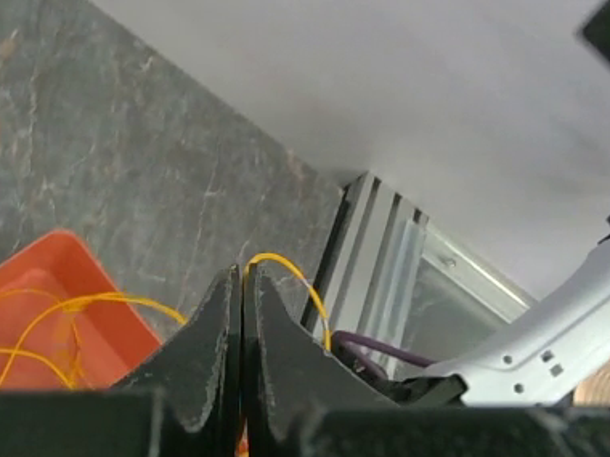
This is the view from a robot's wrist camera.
[request] From the camera, how far is the point at [386, 209]?
[reply] The depth is 68.1 cm.
[request] Need depth of the point at [142, 273] from the camera.
[reply] It's 47.6 cm away.
[request] quick q: the point at [92, 5] farther from cam than the point at [374, 223]?
[reply] No
[request] Which one is deeper in the image, the point at [79, 64] or the point at [95, 307]?
[reply] The more distant is the point at [79, 64].
